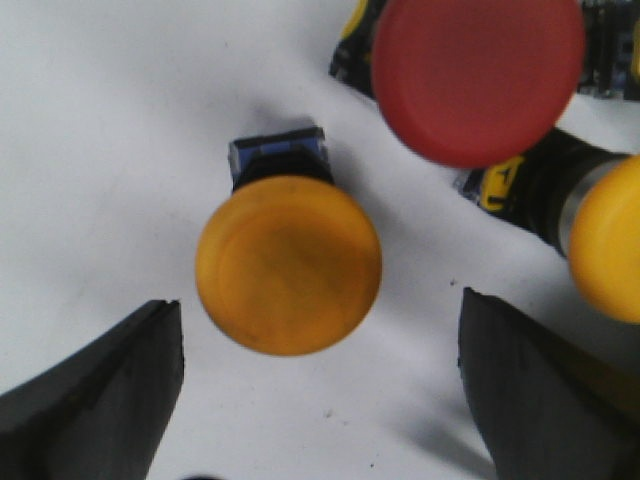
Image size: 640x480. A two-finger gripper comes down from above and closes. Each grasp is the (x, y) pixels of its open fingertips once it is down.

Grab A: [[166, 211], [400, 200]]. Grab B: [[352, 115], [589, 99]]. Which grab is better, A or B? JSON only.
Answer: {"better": "A", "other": "finger_hits_object"}

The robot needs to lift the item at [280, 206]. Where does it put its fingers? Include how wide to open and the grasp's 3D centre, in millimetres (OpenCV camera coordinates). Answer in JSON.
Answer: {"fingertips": [[168, 234], [400, 220]], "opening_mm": 59, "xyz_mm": [-9, 2, 126]}

